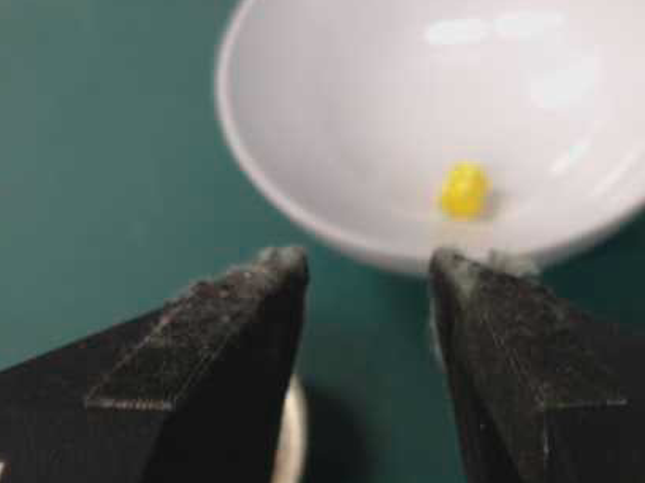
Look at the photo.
In the real scene, point (x=290, y=70) and point (x=135, y=148) are separated by 0.08 m, point to point.
The camera's distance to point (x=422, y=285) comes out to 0.36 m.
The camera's distance to point (x=522, y=116) comes out to 0.38 m.
The camera sees point (x=305, y=75) at a depth of 0.37 m.
Depth-wise, of point (x=246, y=144) and point (x=197, y=149), the nearer is point (x=246, y=144).
From where the picture was taken, point (x=290, y=70) is about 0.36 m away.
Point (x=135, y=148) lies at roughly 0.41 m from the camera.
